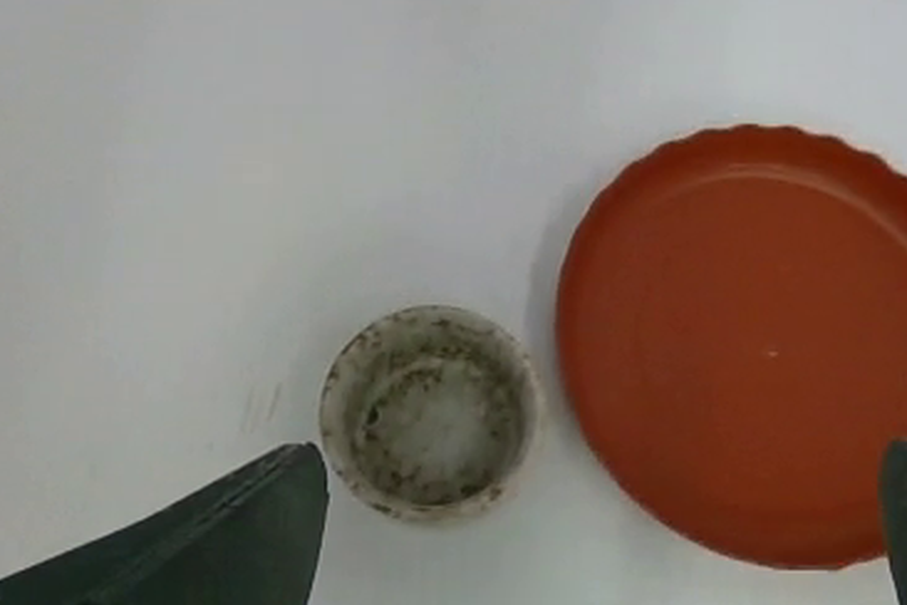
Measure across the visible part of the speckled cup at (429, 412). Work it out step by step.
True span ≈ 7.0 cm
Edges: (333, 365), (524, 460)
Apparent span = √((524 - 333)² + (460 - 365)²) = 213 px
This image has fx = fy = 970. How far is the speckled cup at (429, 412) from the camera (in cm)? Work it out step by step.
Distance from the camera = focal length · true span / apparent span = 970 · 7.0 / 213 = 31.9 cm
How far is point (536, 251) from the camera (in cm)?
37.9
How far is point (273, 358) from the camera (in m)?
0.35
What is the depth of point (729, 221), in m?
0.39
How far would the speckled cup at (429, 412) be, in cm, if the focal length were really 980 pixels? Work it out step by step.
Distance from the camera = focal length · true span / apparent span = 980 · 7.0 / 213 = 32.2 cm
